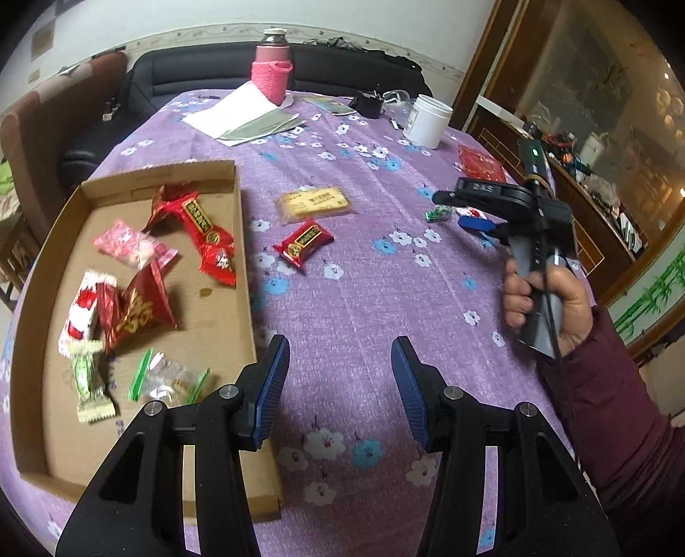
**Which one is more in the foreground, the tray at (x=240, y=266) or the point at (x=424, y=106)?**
tray at (x=240, y=266)

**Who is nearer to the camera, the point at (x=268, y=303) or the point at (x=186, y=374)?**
point at (x=186, y=374)

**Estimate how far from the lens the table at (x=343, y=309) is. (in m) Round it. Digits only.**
0.22

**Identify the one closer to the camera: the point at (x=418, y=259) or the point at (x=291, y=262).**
point at (x=291, y=262)

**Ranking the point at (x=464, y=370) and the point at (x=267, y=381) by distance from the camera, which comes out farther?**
point at (x=464, y=370)

